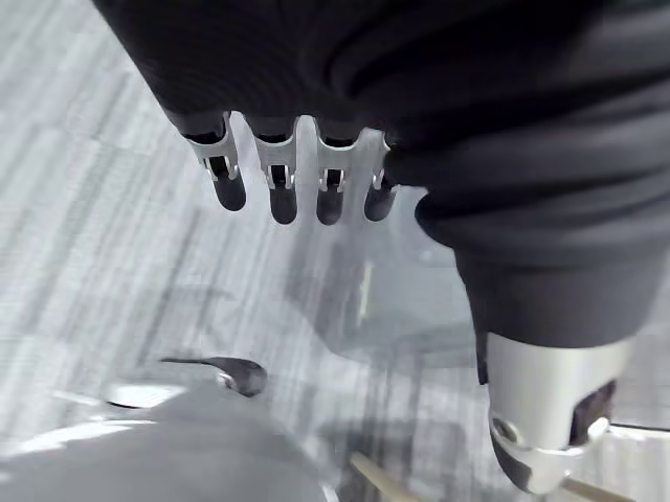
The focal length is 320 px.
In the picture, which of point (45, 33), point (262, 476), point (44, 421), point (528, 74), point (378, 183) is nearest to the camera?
point (528, 74)

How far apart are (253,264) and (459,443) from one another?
1.631 feet

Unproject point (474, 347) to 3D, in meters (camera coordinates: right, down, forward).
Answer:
(0.170, 0.111, 0.410)

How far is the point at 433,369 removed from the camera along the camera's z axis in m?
0.603

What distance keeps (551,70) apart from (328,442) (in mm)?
588

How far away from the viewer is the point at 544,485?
0.105 meters

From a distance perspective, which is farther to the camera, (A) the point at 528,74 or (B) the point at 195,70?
(B) the point at 195,70

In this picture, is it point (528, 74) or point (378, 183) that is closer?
point (528, 74)

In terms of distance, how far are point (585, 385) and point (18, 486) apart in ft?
0.734

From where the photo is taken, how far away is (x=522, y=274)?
62 millimetres

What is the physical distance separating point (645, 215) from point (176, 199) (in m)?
0.653

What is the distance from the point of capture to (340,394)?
55.4cm

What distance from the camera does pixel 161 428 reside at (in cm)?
19.9

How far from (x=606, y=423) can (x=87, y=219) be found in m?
0.693

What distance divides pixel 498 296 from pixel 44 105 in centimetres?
82.8

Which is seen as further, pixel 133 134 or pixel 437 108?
pixel 133 134

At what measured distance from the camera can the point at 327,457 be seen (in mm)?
521

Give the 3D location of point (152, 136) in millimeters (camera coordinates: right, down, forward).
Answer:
(-367, -241, 607)

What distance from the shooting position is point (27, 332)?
47.9cm

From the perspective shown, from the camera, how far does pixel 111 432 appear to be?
0.604 ft

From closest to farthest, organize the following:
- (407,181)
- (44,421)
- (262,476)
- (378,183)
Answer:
(407,181) < (378,183) < (262,476) < (44,421)

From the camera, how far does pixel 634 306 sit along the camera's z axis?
60mm

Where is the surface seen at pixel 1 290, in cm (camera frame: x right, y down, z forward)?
(-53.1, 4.4, 48.5)
